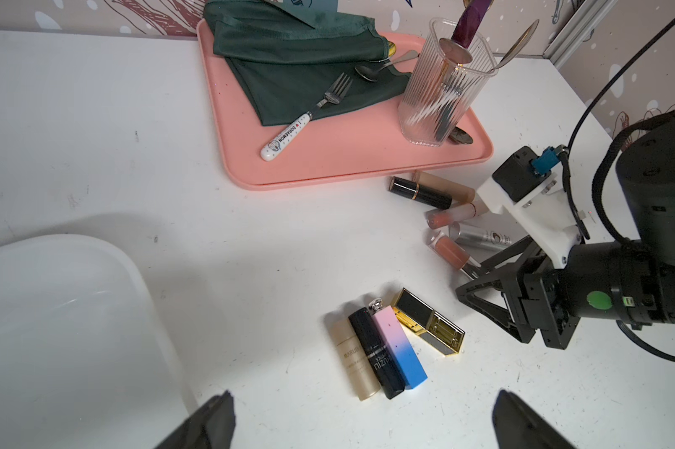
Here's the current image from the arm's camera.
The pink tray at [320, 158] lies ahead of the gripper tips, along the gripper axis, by 29.0cm.
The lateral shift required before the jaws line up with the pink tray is 5.3cm left.
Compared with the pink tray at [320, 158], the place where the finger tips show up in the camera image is lower.
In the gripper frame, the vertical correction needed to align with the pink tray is 2.2cm up.
